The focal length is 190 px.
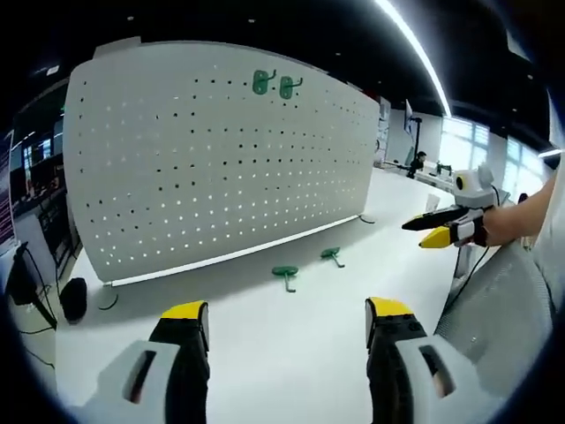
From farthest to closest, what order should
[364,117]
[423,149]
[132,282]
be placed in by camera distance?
[423,149] → [364,117] → [132,282]

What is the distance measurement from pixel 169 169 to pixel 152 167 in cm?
2.8

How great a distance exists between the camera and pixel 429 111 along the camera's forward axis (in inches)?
137.40

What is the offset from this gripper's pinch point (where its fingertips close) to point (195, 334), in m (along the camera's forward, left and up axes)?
(-0.060, 0.038, -0.003)

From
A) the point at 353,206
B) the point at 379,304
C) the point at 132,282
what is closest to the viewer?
the point at 379,304

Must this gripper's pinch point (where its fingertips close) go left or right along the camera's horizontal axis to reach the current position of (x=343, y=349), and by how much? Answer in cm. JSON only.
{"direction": "right", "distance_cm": 7.7}

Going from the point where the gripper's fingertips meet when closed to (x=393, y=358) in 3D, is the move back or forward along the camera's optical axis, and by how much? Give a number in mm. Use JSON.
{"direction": "back", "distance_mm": 76}

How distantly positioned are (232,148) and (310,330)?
28.6 cm

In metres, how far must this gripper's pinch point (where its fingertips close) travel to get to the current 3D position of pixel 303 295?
0.170

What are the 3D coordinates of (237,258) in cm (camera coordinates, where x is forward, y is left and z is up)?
(34.7, 9.2, -8.2)

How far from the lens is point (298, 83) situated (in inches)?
11.01

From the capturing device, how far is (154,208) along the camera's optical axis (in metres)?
0.228

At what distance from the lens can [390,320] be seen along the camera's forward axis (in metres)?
0.075

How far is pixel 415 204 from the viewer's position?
786 millimetres

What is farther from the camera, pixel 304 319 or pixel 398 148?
pixel 398 148

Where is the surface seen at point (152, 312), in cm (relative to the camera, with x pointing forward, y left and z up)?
(19.7, 19.6, -14.3)

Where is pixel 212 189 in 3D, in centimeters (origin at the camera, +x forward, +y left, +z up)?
(27.5, 11.3, 4.1)

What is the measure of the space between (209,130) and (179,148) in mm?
52

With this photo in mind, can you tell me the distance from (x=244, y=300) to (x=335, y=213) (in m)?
0.332

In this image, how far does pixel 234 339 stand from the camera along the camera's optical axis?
19.1cm

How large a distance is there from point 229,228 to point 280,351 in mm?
217

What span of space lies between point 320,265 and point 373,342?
0.279 metres

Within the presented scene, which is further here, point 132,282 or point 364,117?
point 364,117

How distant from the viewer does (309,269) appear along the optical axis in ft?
1.090

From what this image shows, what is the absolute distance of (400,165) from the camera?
6.031 ft

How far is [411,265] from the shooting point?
1.127ft

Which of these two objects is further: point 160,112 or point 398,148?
point 398,148
